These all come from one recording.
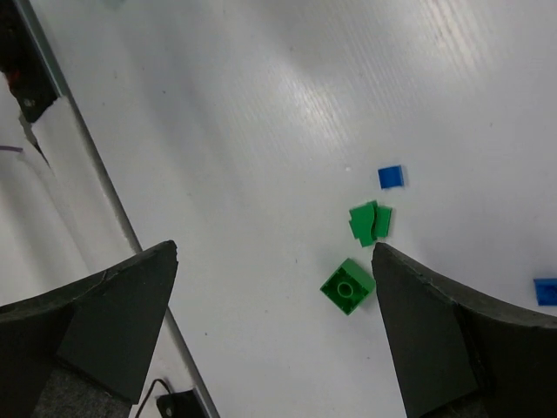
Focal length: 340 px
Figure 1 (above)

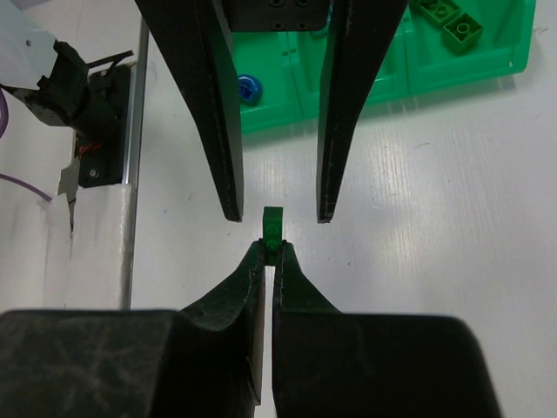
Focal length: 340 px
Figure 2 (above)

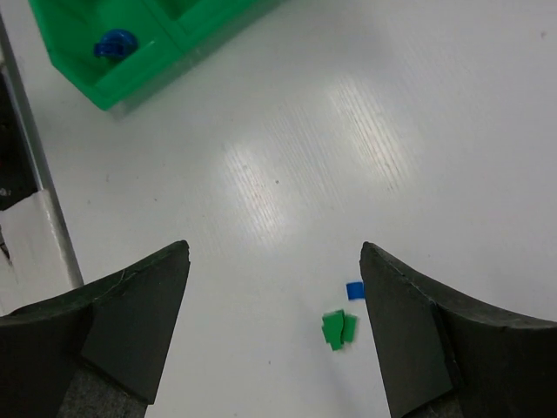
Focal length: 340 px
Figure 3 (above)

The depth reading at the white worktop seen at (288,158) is 0.35 m.
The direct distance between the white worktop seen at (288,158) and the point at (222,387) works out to 0.25 m.
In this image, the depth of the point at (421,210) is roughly 0.31 m.
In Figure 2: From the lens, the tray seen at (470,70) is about 0.36 m away.
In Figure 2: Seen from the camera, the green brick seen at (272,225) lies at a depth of 0.13 m.
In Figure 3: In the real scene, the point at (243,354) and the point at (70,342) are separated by 0.31 m, point to point.
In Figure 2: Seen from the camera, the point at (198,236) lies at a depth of 0.44 m.
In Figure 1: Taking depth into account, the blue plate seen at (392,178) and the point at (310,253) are 0.10 m apart.
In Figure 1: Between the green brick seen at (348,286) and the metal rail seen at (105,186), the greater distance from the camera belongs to the metal rail.
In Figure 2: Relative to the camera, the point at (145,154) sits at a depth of 0.50 m.
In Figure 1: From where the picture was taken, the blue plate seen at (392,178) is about 0.26 m away.
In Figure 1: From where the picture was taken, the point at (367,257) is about 0.29 m away.
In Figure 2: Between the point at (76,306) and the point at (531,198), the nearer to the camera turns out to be the point at (531,198).
